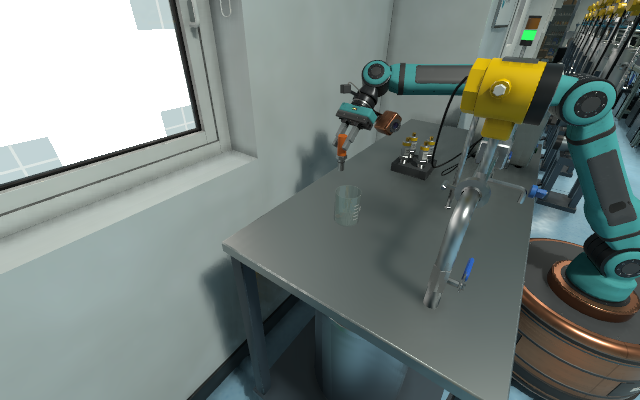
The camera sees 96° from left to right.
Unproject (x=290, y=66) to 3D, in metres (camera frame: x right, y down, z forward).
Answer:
(-0.097, -0.441, 0.948)

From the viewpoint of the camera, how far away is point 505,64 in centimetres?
42.3

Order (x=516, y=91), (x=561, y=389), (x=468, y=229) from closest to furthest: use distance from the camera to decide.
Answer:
(x=516, y=91), (x=468, y=229), (x=561, y=389)

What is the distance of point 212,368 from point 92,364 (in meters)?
0.51

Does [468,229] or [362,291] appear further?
[468,229]

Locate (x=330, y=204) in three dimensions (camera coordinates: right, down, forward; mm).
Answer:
(30, 13, 808)

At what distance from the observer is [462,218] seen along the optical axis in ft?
1.40

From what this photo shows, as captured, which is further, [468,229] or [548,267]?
[548,267]

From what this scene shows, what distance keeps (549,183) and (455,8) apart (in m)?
1.84

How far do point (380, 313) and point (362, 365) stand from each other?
1.309ft

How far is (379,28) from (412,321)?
132.5 cm

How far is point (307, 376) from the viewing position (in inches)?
42.63

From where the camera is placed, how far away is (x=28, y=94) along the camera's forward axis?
5030mm

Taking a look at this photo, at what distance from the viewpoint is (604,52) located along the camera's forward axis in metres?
2.55

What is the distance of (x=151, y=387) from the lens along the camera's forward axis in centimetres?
90.6

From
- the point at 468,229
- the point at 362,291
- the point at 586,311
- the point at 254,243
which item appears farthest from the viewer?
the point at 586,311

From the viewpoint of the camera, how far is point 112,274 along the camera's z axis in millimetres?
686

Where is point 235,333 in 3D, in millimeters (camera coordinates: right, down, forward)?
(-351, 554, 1190)

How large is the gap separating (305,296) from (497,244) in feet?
1.55

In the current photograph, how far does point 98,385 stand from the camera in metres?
0.75

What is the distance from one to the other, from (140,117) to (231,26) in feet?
23.55

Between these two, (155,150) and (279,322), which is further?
(279,322)

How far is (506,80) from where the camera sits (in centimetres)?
40.8
